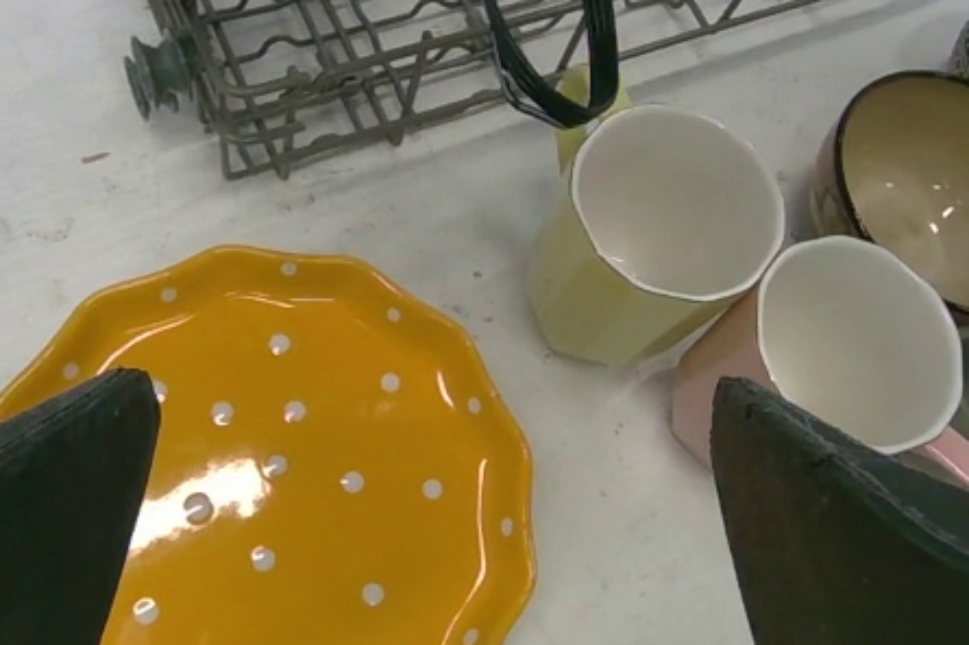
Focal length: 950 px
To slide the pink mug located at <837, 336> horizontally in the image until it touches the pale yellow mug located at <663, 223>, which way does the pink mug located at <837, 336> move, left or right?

Left.

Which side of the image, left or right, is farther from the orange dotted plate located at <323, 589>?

Right.

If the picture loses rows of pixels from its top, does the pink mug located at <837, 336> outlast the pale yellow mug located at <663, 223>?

Yes.

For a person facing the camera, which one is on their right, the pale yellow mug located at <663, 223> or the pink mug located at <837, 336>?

The pale yellow mug.

